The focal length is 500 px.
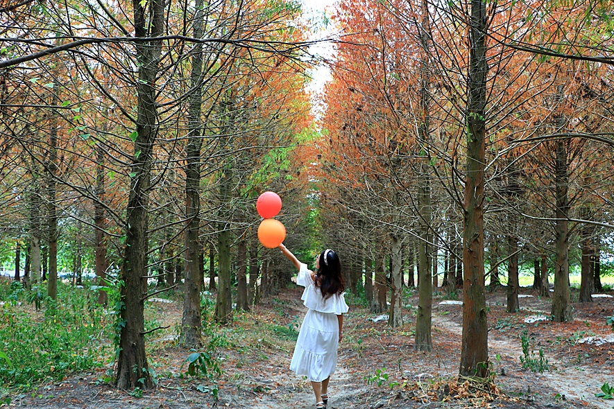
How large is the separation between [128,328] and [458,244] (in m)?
6.32

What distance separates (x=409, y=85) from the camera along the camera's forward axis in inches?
328

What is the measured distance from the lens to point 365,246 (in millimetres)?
14710

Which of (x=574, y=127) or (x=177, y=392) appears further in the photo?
(x=574, y=127)

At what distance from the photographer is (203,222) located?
12.4 m

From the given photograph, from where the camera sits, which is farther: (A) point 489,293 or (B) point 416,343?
(A) point 489,293

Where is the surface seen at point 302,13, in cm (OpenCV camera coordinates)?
(-6, -265, 698)

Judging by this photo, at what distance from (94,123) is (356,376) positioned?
18.6ft

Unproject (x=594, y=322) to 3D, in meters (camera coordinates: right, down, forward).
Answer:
(9.11, 3.72, 15.47)

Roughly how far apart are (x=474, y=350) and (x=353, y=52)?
5411mm

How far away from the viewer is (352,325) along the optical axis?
16.6m

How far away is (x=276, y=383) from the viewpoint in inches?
309

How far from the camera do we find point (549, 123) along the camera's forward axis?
8.11 m

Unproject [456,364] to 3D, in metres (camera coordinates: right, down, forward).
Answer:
(2.66, 2.85, 8.77)

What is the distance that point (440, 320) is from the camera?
19.1 m

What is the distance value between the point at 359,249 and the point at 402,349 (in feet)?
18.4

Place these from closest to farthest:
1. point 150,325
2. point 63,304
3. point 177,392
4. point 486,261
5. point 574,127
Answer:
point 177,392 < point 574,127 < point 150,325 < point 63,304 < point 486,261

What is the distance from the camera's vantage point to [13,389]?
230 inches

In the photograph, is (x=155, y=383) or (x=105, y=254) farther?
(x=105, y=254)

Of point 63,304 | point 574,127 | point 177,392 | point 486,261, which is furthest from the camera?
point 486,261

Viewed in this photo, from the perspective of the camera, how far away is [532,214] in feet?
48.0

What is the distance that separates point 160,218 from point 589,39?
11.2 meters

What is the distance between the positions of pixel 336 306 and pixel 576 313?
15.3m
